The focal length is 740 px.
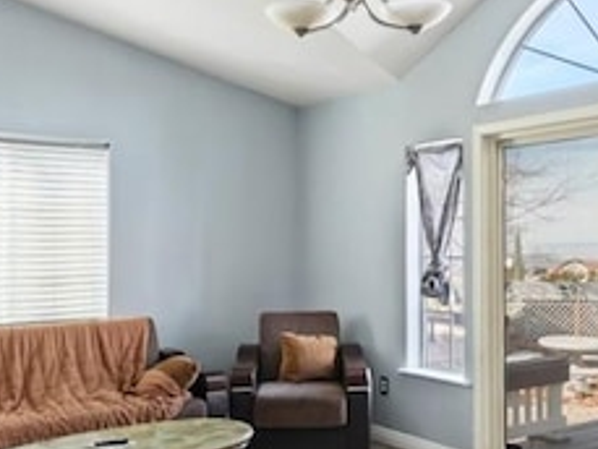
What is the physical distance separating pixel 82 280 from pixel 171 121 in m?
1.34

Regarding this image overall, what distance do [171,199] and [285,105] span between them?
1.28 meters

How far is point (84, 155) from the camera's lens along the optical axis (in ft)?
17.3

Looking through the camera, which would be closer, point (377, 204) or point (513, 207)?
point (513, 207)

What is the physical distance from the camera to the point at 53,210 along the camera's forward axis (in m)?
5.17

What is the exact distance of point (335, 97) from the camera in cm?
573

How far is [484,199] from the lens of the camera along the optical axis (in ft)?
14.8

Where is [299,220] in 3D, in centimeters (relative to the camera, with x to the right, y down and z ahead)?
(1, -3, 616)

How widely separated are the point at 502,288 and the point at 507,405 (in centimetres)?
72

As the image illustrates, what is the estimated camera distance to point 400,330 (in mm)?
5130

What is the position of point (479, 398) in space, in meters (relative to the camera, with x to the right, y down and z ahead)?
(1.12, 1.08, 4.49)

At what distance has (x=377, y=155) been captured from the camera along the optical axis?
5352 millimetres

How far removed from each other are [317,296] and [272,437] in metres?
1.51

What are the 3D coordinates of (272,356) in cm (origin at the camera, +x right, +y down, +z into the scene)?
(-17, 94, 524)

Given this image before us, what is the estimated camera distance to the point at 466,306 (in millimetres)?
4649

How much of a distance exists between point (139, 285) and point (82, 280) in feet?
1.33

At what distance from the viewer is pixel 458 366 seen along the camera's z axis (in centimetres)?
478

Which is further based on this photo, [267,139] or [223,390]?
[267,139]

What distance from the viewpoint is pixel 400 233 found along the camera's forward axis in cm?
514

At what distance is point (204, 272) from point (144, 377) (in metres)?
1.17

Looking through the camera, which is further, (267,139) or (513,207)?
(267,139)
